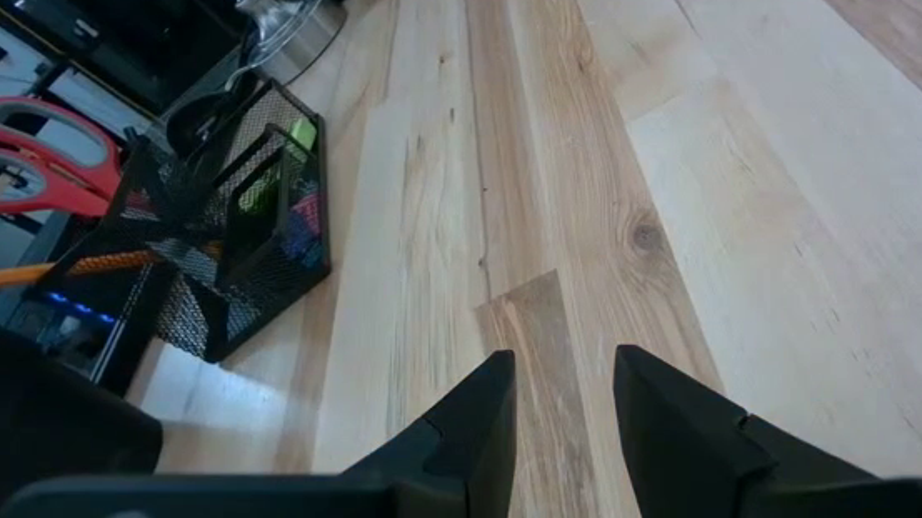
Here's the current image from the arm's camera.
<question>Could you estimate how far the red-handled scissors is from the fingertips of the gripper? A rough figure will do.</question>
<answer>14 in</answer>
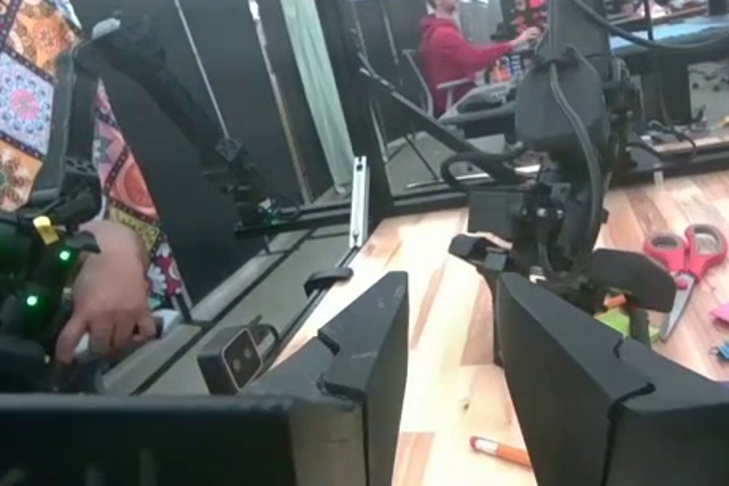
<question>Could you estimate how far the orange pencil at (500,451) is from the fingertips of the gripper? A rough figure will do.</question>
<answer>10 in</answer>
